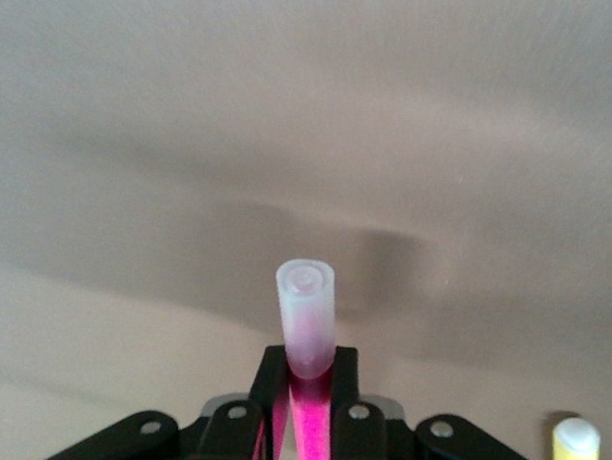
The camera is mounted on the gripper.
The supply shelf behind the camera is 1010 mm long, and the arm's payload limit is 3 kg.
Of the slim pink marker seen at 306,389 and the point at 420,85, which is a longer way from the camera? The slim pink marker seen at 306,389
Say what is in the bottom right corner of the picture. A yellow cylinder with a white top
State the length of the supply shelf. 1010 mm
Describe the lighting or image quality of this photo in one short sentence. The image is slightly grainy, with soft shadows across the pale surface.
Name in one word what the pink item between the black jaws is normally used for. Writing
